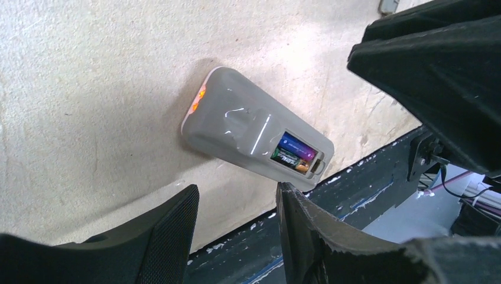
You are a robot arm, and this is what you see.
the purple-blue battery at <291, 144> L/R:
right
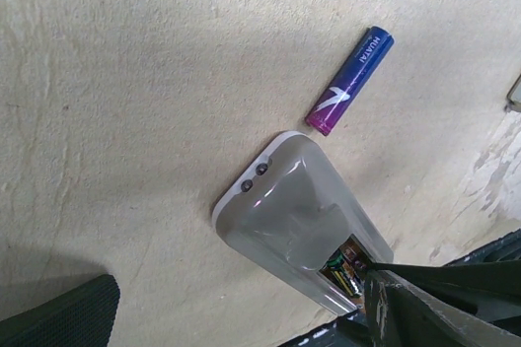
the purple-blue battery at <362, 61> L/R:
right
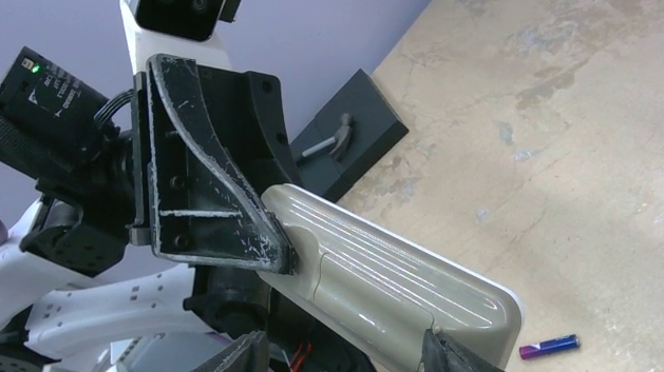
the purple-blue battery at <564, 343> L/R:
right
